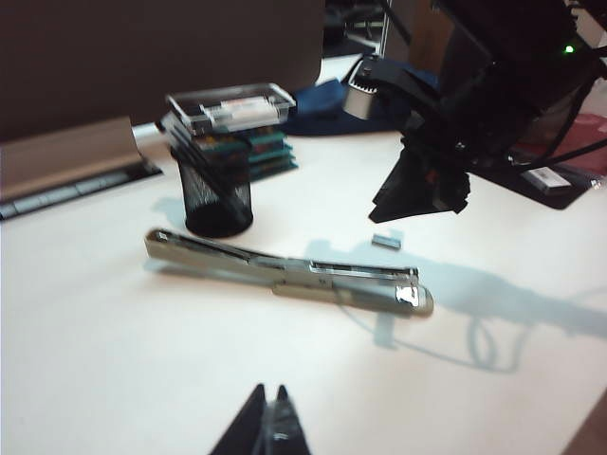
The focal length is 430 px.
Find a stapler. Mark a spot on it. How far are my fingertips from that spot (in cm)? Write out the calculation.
Where the fingertips would meet: at (269, 401), depth: about 9.5 cm
Stapler: at (284, 269), depth: about 43.1 cm
Forward = object depth - fingertip depth = 43.1 - 9.5 = 33.6 cm
Right of the fingertips: about -1.9 cm
Down from the fingertips: about 0.3 cm
Distance = sqrt(forward^2 + right^2 + down^2) = sqrt(33.6^2 + (-1.9)^2 + 0.3^2) = 33.7 cm
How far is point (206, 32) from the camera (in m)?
0.705
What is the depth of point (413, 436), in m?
0.325
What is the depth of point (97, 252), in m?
0.483
